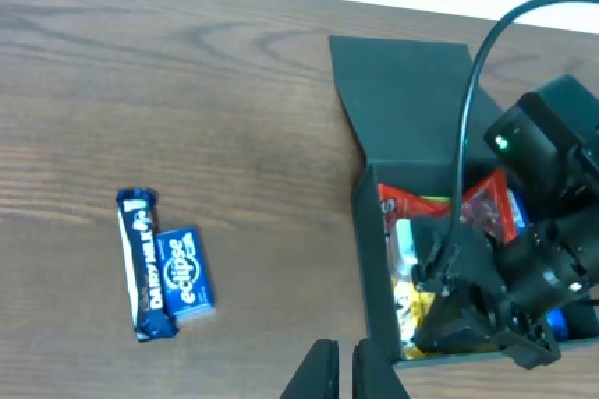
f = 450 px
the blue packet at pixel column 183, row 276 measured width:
1.5 in.
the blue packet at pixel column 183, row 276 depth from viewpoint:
16.1 in.
